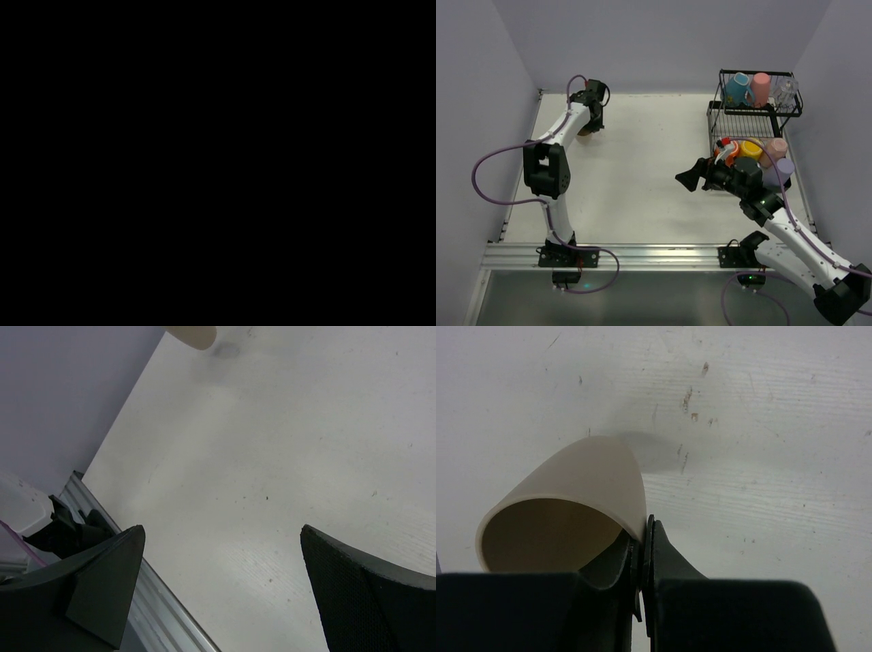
Based on this photo, what's the distance between the white table at (763,428) and the beige cup at (566,509)?
1) 0.648 meters 2) 0.326 meters 3) 0.164 meters
3
Of the white table at (763,428) and pixel (467,524), which sits deeper in the scene?
1) the white table at (763,428) 2) pixel (467,524)
2
For this image, determine the depth of the beige cup at (566,509).
1) 0.596 meters 2) 0.323 meters 3) 0.175 meters 4) 1.098 meters
3
I want to know how far pixel (734,511) is from the camera.
1) 0.130 meters 2) 0.243 meters 3) 0.853 meters 4) 0.455 meters
2
Please report the distance between the lens and pixel (796,559).
1) 0.369 meters 2) 0.248 meters
2
Who is nearer to the camera, pixel (815,395) or pixel (495,369)?
1) pixel (495,369) 2) pixel (815,395)
2
